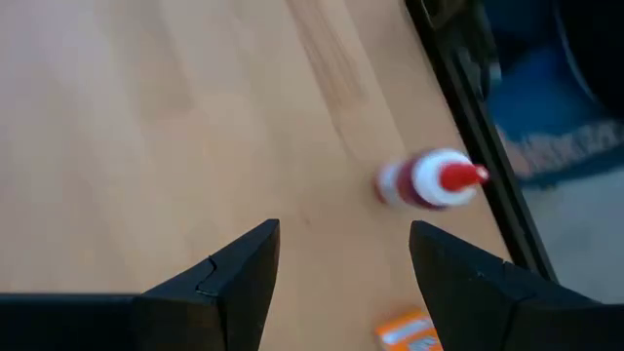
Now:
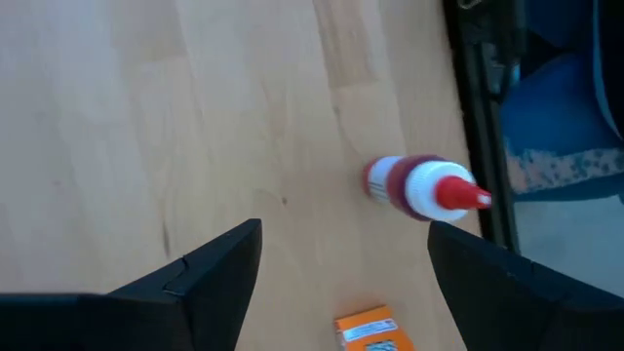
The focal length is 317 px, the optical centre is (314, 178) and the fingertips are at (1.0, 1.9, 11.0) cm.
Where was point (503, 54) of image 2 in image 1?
[476, 55]
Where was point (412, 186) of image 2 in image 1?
[419, 179]
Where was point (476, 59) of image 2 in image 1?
[456, 67]
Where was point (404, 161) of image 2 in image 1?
[407, 158]
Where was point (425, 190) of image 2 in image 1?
[431, 180]
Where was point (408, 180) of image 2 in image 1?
[414, 175]
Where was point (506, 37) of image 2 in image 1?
[476, 42]
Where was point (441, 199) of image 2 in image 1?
[446, 184]
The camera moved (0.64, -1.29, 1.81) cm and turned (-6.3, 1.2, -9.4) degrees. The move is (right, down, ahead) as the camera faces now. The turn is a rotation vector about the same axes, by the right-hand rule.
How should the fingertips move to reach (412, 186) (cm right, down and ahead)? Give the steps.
Match in image 1: (419, 179)
Lens distortion: small
Corrected for the turn = (419, 179) rotated by (6.3, -1.2, 9.4) degrees = (413, 161)
Shift in y = 161 - 186 = -25 px
Pixels from centre = 161 - 178 = -17 px
Depth = (focal length * move down - pixels from centre * move ahead) / shift = (317 * (-1.29) - (-17) * 1.81) / (-25) = (-408.93 - (-30.77)) / (-25) = -378.16 / (-25) = 15.1 cm
Right of the camera = (x - centre x) * depth / focal length = (412 - 314) * 15.1 / 317 = 4.7 cm
Down from the camera = (y - centre y) * depth / focal length = (186 - 178) * 15.1 / 317 = 0.4 cm
Offset = (right, down, depth) - fingertips = (4.7, 0.4, 15.1) - (1.0, 1.9, 11.0) = (3.7, -1.5, 4.1) cm
Between the fingers? no
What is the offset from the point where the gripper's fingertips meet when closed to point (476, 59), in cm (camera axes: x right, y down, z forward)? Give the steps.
Match in image 1: (456, 67)
Lens distortion: small
Corrected for the turn = (456, 67) rotated by (6.3, -1.2, 9.4) degrees = (473, 53)
Shift in y = 53 - 59 = -6 px, too small to triangulate
Estimated depth ~ 23.3 cm
Right of the camera = (x - centre x) * depth / focal length = (476 - 314) * 23.3 / 317 = 11.9 cm
Down from the camera = (y - centre y) * depth / focal length = (59 - 178) * 23.3 / 317 = -8.7 cm
Offset = (right, down, depth) - fingertips = (11.9, -8.7, 23.3) - (1.0, 1.9, 11.0) = (10.9, -10.6, 12.3) cm
Between the fingers? no
